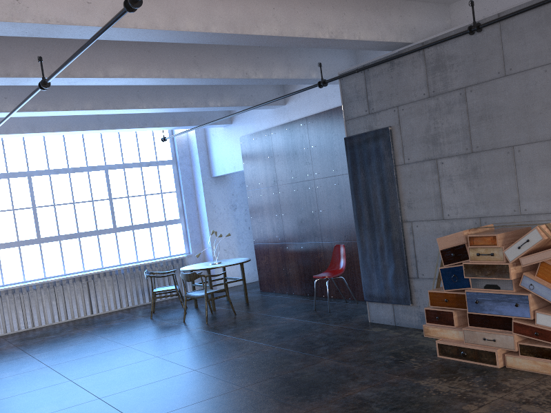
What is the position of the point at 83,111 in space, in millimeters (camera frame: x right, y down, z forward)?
(-2807, -1389, 9093)

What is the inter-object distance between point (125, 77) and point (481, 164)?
418 cm

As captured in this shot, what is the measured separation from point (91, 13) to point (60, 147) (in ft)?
25.2

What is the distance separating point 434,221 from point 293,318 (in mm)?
3028

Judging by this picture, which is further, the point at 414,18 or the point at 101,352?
the point at 101,352

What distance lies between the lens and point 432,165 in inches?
275

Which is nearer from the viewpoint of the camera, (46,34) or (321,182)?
(46,34)

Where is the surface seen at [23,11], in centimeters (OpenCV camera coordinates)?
(-201, -155, 498)

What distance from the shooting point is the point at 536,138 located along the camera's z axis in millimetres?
5859

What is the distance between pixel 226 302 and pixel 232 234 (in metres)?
2.56

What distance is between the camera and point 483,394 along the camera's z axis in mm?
4904

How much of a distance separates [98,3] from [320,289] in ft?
22.0

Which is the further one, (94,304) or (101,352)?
(94,304)

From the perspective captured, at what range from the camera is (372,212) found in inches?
309

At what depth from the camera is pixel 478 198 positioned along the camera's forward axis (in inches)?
256

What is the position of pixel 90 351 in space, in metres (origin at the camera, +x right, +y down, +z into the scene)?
(-2.66, 2.09, 8.79)

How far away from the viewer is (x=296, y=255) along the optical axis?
1121 centimetres

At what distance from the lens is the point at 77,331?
1064 centimetres

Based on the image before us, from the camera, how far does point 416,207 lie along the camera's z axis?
7.25 meters

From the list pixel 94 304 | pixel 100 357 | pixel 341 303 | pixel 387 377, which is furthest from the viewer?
pixel 94 304

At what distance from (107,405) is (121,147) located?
7930 millimetres

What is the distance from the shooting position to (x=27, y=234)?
39.3 feet

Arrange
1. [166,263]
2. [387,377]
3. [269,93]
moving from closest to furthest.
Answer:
[387,377] < [269,93] < [166,263]
